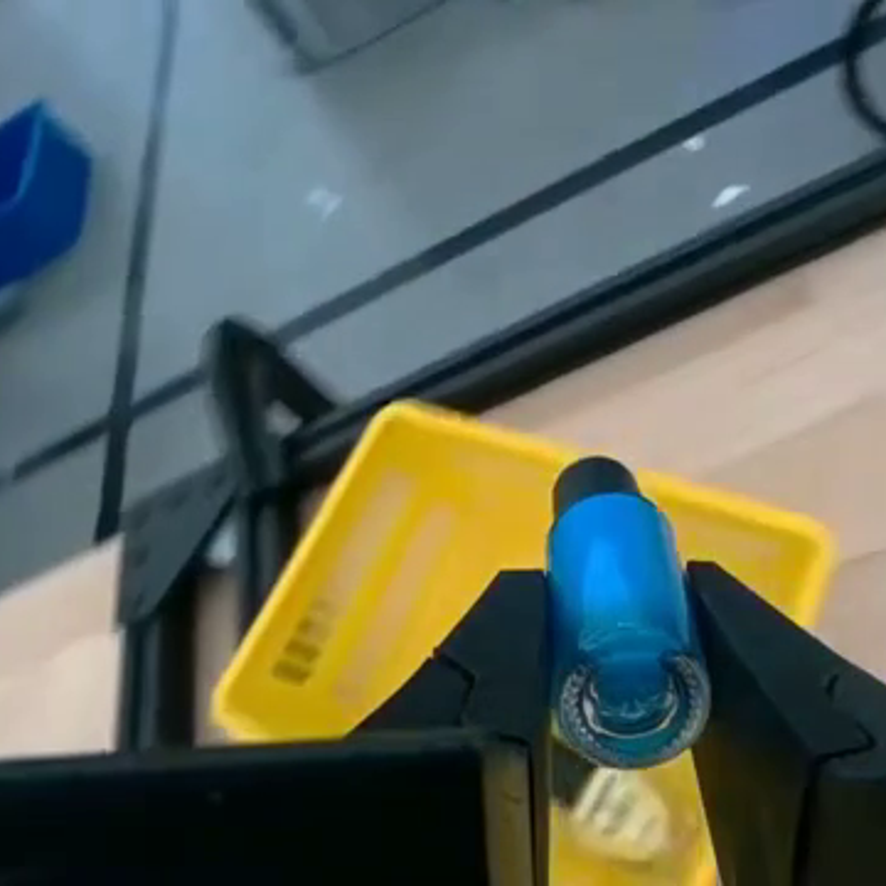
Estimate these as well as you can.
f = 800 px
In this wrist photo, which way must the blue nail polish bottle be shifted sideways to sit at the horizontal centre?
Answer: Left
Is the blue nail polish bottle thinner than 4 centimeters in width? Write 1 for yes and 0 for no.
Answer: 1
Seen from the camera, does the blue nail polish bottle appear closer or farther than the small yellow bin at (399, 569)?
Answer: Closer
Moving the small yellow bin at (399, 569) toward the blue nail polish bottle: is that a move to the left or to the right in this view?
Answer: Right
